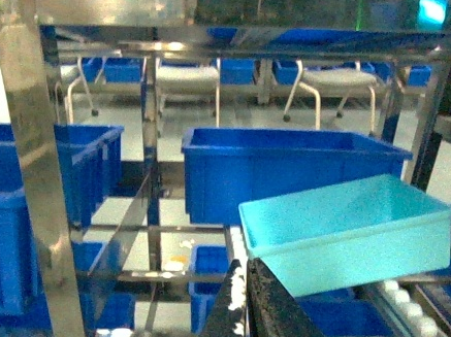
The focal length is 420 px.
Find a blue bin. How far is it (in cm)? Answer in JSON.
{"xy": [215, 169], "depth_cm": 87.0}
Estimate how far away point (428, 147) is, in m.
1.113
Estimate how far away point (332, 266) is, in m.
0.656
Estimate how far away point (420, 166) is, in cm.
114.3
